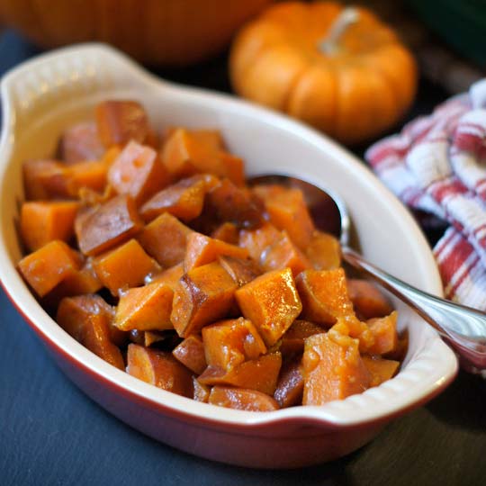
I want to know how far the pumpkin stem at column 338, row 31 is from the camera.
It's about 47.7 centimetres away.
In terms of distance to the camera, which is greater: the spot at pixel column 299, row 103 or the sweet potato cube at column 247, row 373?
The spot at pixel column 299, row 103, it's more distant.
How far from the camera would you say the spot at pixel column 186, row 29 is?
49.5 centimetres or so.
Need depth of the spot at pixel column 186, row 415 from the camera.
The depth is 31.7 centimetres.
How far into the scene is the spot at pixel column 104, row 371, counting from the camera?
It's roughly 32.6 centimetres from the lens.
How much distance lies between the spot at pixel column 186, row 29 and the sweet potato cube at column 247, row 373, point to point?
About 22.3 centimetres, straight-line.
